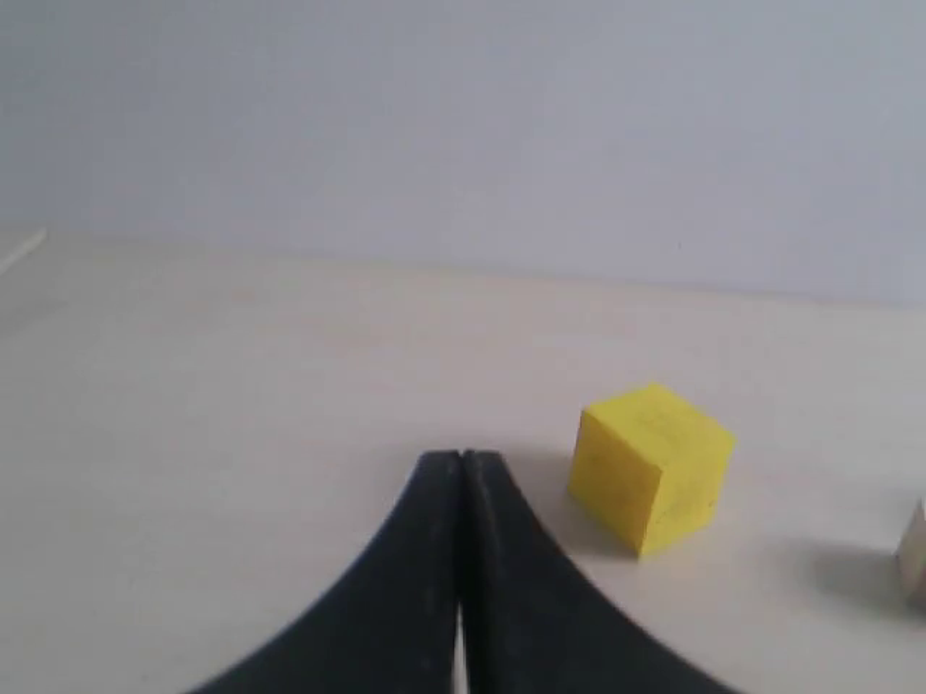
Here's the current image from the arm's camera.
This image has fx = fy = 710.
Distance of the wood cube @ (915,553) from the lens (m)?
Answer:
0.379
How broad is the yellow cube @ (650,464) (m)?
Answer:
0.094
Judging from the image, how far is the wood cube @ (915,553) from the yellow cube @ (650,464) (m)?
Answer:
0.150
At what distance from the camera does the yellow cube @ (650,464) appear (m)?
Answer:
0.367
